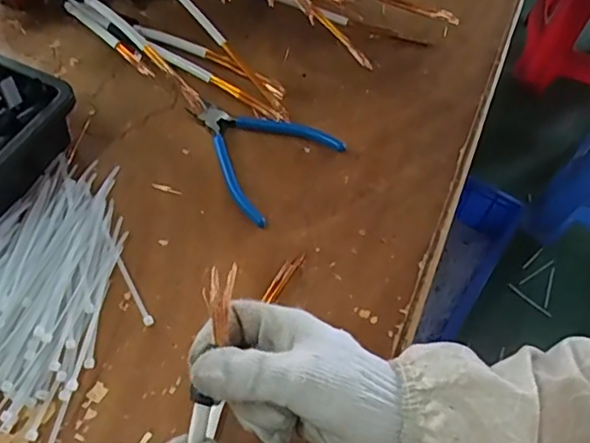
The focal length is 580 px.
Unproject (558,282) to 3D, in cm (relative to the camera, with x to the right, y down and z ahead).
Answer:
(58.3, 13.6, 129.2)

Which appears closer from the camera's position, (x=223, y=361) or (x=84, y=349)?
(x=223, y=361)

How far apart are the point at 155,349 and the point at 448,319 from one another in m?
0.88

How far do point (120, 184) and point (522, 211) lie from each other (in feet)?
3.24

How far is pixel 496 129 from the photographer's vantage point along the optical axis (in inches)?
60.20

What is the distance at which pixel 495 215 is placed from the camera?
1265 mm

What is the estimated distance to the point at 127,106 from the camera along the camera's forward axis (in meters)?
0.56

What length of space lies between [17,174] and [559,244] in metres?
1.14

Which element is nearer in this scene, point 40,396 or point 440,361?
point 440,361

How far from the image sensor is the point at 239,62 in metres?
0.56

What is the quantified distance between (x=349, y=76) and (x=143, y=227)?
0.863 feet

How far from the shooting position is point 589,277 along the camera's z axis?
1.27 metres

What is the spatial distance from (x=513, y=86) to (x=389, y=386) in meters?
1.32

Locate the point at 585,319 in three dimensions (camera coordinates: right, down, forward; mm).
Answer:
(633, 214, 1272)

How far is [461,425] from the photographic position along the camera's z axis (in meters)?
0.32

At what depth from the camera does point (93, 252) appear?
469mm

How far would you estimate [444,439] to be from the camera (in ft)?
1.04

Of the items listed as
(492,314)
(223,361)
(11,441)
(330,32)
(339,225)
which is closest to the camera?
(223,361)

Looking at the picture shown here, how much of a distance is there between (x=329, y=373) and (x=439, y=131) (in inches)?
12.91

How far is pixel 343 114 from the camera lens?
1.834ft

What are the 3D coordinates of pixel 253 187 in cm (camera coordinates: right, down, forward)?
(-3.7, -3.0, 52.0)

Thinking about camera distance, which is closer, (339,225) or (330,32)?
(339,225)

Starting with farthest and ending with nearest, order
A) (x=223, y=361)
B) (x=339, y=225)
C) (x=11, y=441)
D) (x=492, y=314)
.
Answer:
(x=492, y=314) > (x=339, y=225) > (x=11, y=441) > (x=223, y=361)
